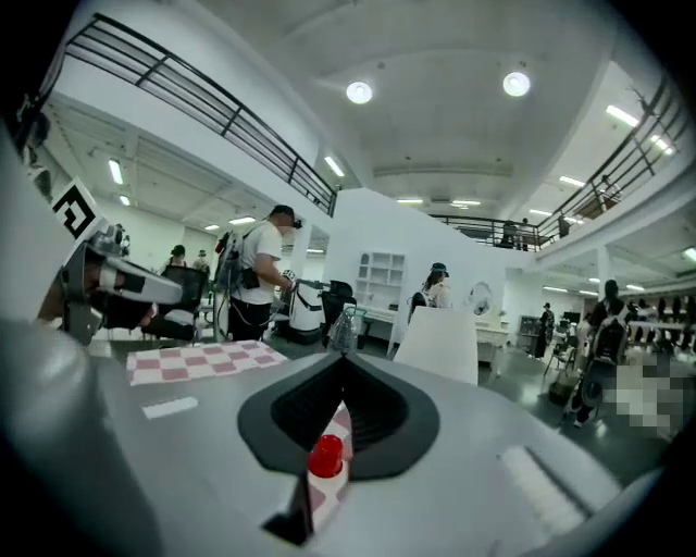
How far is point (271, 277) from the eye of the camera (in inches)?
38.20

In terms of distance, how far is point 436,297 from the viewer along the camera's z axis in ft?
5.113

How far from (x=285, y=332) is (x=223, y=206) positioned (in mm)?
3194

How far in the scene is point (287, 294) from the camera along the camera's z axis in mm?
2538

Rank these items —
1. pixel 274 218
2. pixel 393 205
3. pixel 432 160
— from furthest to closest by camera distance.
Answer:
pixel 432 160 > pixel 393 205 > pixel 274 218

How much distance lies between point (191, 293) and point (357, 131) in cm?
525.2

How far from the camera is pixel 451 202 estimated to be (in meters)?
5.253

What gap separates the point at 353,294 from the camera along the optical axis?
321.7 cm

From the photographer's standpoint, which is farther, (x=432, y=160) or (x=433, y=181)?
(x=433, y=181)

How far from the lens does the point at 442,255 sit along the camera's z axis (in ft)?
8.777

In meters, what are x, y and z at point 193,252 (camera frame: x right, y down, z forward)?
(-4.997, -0.697, 4.253)

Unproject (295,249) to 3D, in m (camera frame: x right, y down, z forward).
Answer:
(-0.974, -0.479, 3.126)

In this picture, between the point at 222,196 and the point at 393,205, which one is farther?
the point at 393,205

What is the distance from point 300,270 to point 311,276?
2.687m

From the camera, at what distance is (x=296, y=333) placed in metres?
2.369

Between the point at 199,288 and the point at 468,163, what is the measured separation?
676.3 centimetres

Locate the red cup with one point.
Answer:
(324, 454)

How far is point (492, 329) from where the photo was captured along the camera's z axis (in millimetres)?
1968
